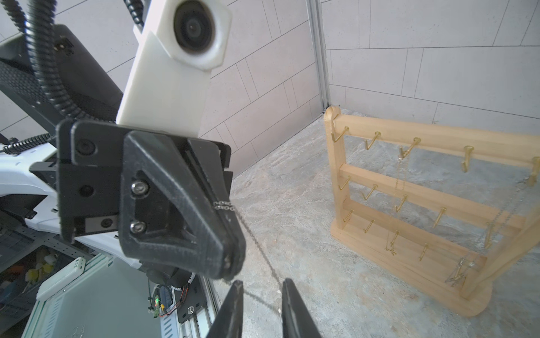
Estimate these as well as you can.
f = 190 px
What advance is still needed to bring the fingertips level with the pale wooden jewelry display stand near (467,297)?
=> about 12.3 centimeters
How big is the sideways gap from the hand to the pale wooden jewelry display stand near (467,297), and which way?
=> right: 31.5 centimeters
